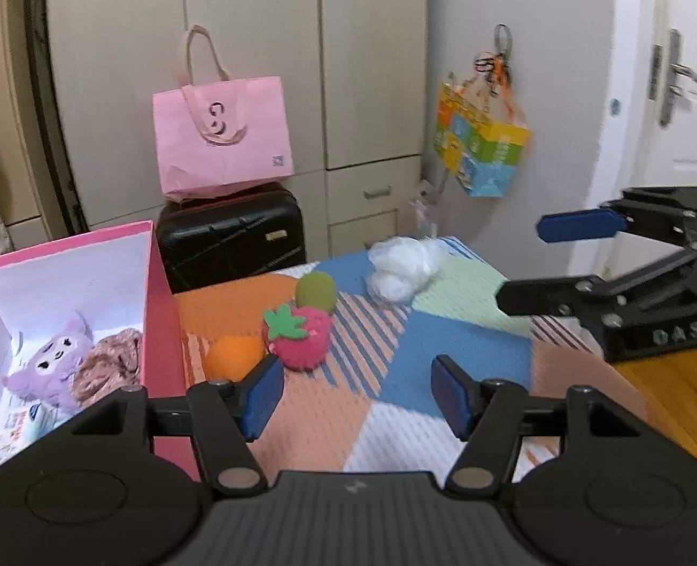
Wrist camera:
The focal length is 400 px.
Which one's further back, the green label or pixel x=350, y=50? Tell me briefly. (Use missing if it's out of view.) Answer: missing
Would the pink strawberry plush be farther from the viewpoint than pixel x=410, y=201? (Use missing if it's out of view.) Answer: No
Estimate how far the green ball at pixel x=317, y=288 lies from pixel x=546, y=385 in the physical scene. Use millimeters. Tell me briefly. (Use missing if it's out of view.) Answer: The estimated distance from the green ball at pixel x=317, y=288 to pixel x=546, y=385 is 222 millimeters.
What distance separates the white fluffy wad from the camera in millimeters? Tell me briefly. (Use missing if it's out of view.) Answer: The depth of the white fluffy wad is 370 millimeters.
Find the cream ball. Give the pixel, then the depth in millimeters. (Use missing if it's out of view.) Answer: missing
